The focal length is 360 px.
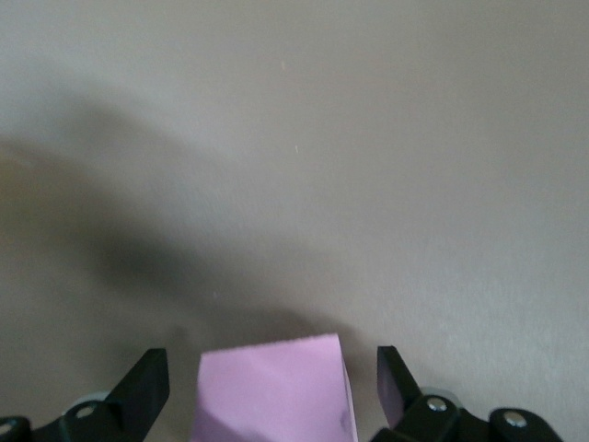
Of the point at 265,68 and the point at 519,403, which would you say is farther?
the point at 265,68

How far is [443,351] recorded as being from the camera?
0.180 m

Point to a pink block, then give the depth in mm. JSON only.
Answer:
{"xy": [272, 391], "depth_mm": 138}

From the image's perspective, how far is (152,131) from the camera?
222 millimetres

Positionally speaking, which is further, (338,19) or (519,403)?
(338,19)

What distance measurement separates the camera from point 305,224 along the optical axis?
201mm

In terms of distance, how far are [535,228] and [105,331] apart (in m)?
0.244

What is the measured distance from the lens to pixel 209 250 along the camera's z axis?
20.5cm

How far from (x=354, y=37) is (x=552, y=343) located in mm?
201

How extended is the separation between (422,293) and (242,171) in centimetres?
12.1

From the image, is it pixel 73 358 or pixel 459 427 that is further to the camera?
pixel 73 358

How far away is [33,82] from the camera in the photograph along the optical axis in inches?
9.37

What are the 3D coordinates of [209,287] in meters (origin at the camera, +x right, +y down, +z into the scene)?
(-0.049, 0.037, 0.201)

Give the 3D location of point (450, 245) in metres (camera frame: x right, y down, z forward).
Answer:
(0.082, 0.012, 0.189)

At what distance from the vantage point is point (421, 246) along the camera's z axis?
0.191 metres

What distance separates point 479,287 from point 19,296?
264 mm

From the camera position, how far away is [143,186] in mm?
216

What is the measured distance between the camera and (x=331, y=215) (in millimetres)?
200
